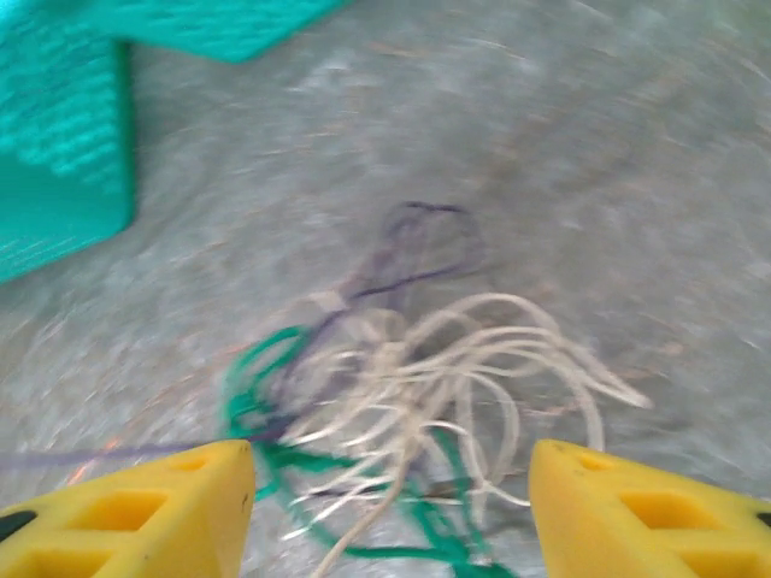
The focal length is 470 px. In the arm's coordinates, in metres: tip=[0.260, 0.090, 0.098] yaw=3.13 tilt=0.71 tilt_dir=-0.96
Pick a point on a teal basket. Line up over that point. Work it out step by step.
Teal basket: at (65, 90)
Where the gripper would land: (500, 404)
Error right in the image ≈ -0.194 m
Error up in the image ≈ 0.143 m
Image right, in the arm's axes = (cos(yaw), sin(yaw)) = (cos(3.13), sin(3.13)) = (-1.000, 0.012)
Image up, in the arm's axes = (-sin(yaw), cos(yaw)) = (-0.012, -1.000)
Move = error right × image right + error up × image up = -0.194 × (-1.000, 0.012) + 0.143 × (-0.012, -1.000) = (0.192, -0.145) m
Target = tip + move = (0.260, 0.090) + (0.192, -0.145) = (0.452, -0.055) m
Distance to move = √(0.192² + (-0.145)²) = 0.241 m
Lined up before moving (within 0.02 m)? 0.241 ≥ 0.02, so no
